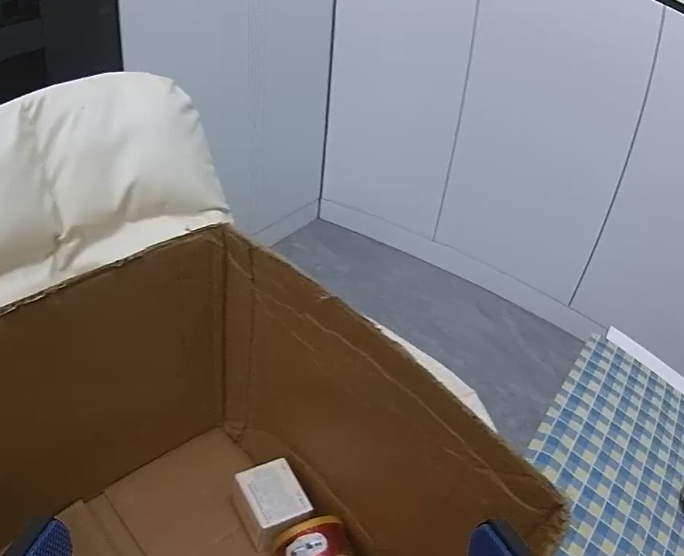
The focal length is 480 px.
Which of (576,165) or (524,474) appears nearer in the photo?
(524,474)

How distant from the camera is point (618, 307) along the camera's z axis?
1.23 meters

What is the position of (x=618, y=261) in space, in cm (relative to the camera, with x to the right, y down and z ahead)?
(78.1, -8.9, 118.6)

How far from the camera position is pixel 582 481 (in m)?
0.39

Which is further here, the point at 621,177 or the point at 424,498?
the point at 621,177

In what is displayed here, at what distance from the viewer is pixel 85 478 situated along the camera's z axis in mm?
319

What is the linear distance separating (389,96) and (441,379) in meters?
1.18

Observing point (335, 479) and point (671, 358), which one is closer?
point (335, 479)

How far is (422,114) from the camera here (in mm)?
1339

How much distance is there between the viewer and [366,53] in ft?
4.36

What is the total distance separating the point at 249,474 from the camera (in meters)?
0.33

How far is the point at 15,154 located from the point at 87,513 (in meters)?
0.34

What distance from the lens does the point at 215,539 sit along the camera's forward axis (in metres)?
0.33

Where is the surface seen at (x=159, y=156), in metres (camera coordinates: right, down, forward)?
(-0.176, -0.129, 0.444)

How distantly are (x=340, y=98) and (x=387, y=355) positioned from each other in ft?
4.44

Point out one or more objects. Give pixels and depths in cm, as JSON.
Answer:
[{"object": "cardboard box", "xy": [40, 406], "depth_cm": 25.7}]

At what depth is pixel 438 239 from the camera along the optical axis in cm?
149.9

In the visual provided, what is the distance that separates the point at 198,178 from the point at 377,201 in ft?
3.71
